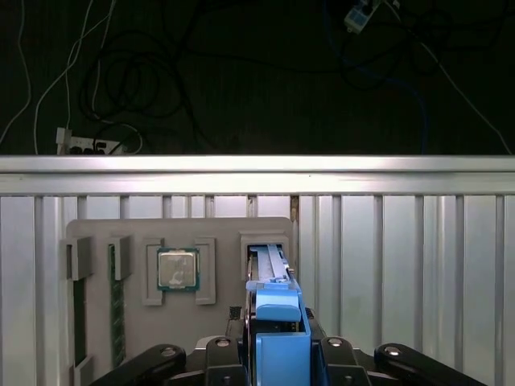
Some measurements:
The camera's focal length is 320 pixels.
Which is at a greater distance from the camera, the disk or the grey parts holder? Measured from the camera, the farther of the disk and the grey parts holder is the grey parts holder.
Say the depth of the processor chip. Seen from the camera, the processor chip lies at a depth of 10.9 inches.
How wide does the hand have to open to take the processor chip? For the processor chip, the width is 1.4 inches.
